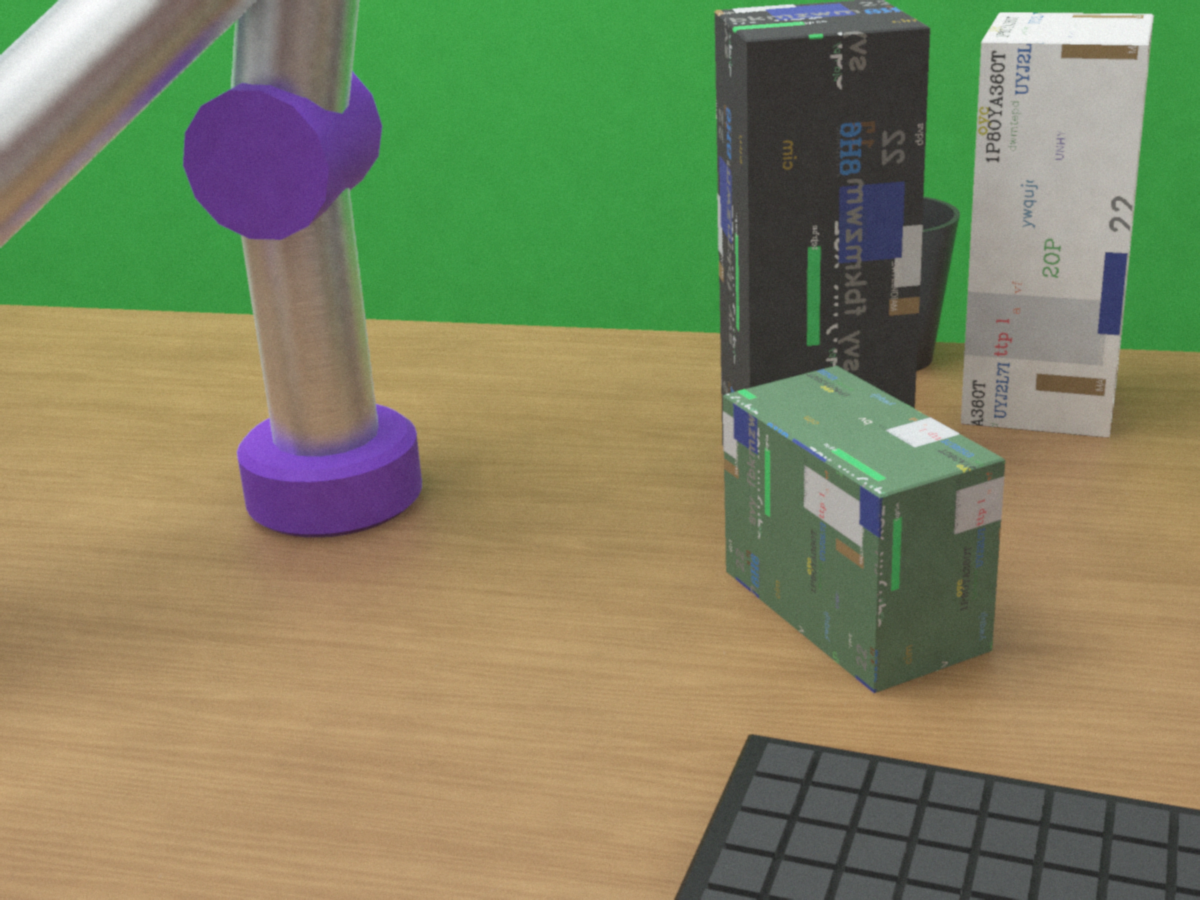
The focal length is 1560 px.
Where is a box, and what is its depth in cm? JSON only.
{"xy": [820, 191], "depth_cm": 66.1}
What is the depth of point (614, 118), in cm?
119.7
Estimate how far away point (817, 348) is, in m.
0.692
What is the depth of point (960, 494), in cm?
56.7
